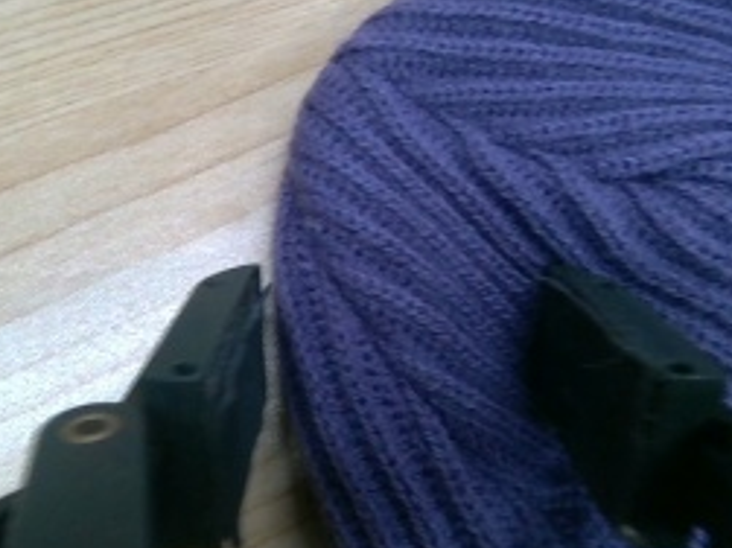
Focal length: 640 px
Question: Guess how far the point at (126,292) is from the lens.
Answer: About 4.3 inches

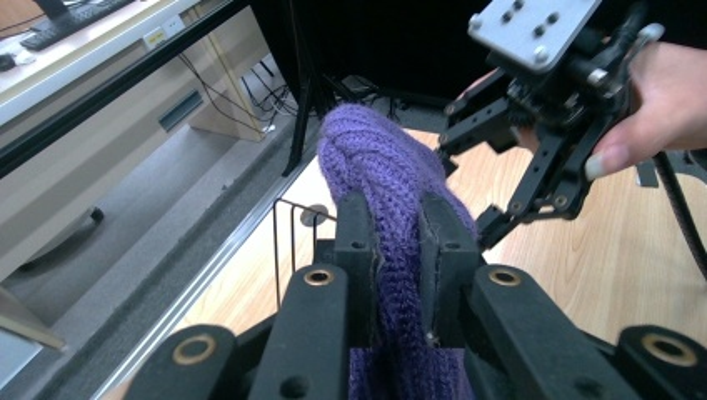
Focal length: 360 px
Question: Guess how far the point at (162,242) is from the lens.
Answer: About 58.5 inches

